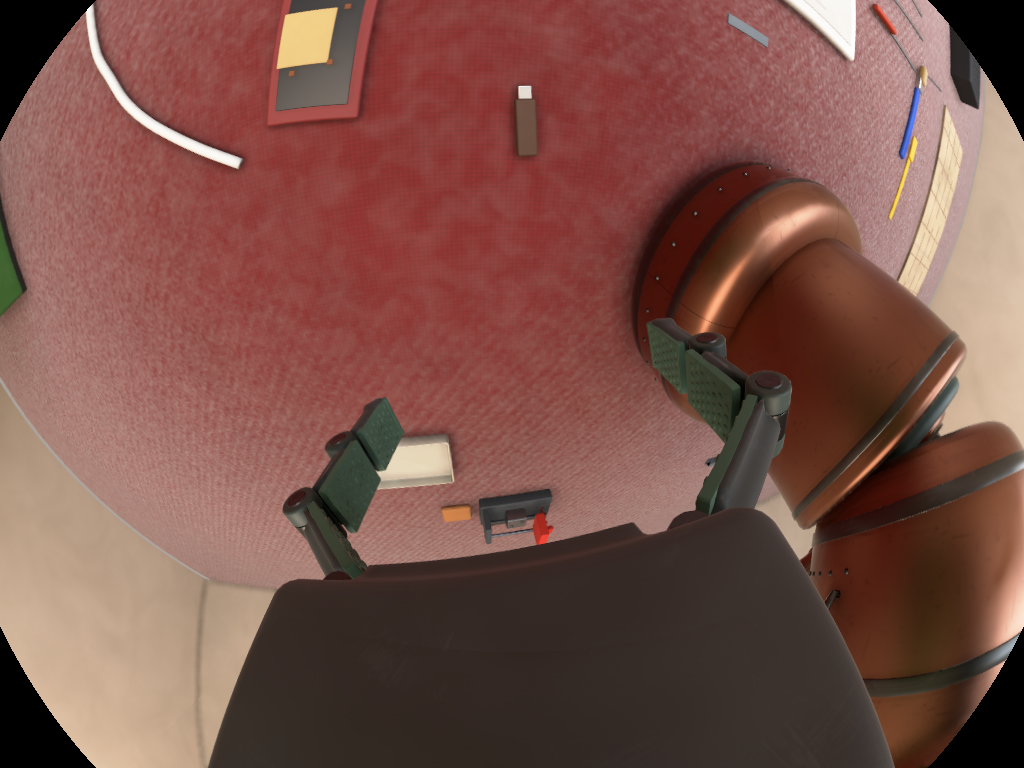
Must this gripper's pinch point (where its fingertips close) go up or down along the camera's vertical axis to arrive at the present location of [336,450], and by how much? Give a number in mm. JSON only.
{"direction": "down", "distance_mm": 31}

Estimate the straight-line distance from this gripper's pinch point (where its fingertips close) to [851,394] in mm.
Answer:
365

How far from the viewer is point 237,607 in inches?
50.61

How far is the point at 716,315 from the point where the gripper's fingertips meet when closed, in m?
0.357

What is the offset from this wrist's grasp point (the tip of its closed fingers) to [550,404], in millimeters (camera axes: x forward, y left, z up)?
(565, -81, -46)

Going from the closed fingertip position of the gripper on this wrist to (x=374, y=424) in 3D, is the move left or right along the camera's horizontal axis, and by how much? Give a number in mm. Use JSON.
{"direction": "left", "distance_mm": 69}

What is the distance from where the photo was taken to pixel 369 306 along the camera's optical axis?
496 mm

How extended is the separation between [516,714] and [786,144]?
2.632 ft

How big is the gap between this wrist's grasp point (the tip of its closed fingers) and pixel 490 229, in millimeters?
361

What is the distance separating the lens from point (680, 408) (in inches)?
22.12

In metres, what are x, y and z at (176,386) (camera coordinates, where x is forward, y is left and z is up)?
(0.482, 0.722, -0.005)

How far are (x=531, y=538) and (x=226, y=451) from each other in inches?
44.04

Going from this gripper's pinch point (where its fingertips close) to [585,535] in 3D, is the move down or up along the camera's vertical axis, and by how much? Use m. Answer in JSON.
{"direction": "down", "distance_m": 0.027}

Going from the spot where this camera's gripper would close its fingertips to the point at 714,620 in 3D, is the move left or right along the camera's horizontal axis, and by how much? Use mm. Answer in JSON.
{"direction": "right", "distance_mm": 20}

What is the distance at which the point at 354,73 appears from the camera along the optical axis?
0.841ft

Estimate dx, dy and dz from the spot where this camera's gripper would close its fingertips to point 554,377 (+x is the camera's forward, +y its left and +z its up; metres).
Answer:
(0.512, -0.083, 0.012)

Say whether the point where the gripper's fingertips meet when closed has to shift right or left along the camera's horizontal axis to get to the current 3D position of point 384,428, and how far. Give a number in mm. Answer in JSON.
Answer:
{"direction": "left", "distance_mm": 67}

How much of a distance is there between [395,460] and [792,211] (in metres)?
0.890

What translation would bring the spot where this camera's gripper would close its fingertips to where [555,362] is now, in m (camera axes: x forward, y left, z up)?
(0.485, -0.081, 0.040)

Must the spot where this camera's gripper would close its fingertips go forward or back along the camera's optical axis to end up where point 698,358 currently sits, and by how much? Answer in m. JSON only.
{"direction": "back", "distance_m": 0.059}
